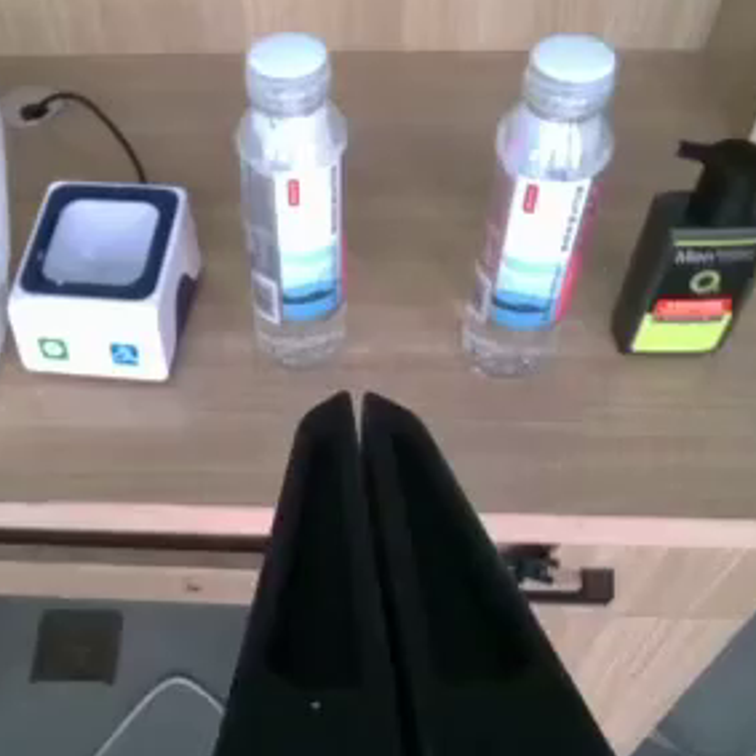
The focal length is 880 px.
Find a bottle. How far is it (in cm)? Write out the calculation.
Position in the image: (554, 132)
Opposite edges: (494, 192), (589, 219)
Span in pixels = sqrt((589 - 494)^2 + (219 - 192)^2) = 99 px
Real span: about 4.9 cm
Distance from the camera = focal length * real span / span in pixels = 880 * 4.9 / 99 = 43.6 cm
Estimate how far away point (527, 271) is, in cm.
46.9
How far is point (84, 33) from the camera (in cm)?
75.6
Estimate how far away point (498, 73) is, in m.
0.713
